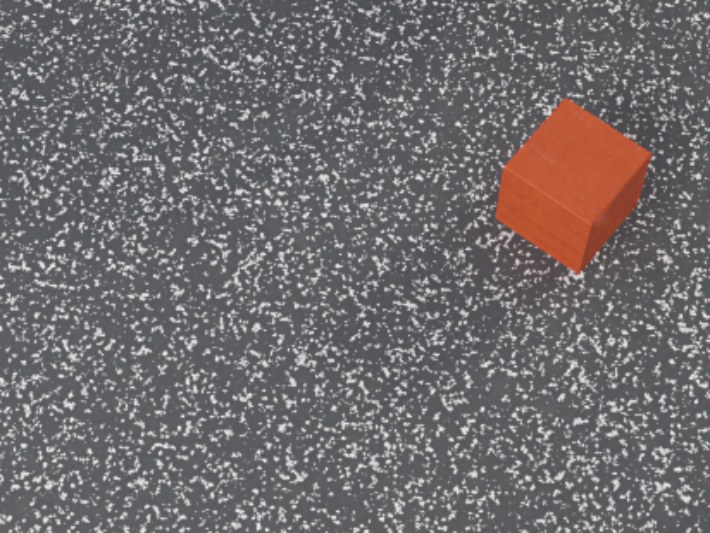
Question: Could you estimate how far the point at (524, 175) is from the camera? (Unit: mm)
Answer: Around 682 millimetres.

Question: How far are the point at (524, 175) and the point at (292, 487) from each other? (Unit: mm)
Answer: Around 136 millimetres.

Question: For this image, determine the depth of the point at (523, 226). (Unit: mm)
Answer: Around 707 millimetres.

Question: Along the viewing direction, how far away is the cube at (571, 185)? (Unit: mm)
Answer: Around 680 millimetres.

Question: If I'm looking through this camera, how far away is the point at (292, 152)? (Unit: mm)
Answer: Around 729 millimetres.

Question: What's the z-distance of the point at (591, 121) from the camera? (Unit: mm)
Answer: Around 693 millimetres.

Question: From the camera, how far is the point at (569, 195)? (Unit: mm)
Answer: Around 679 millimetres.

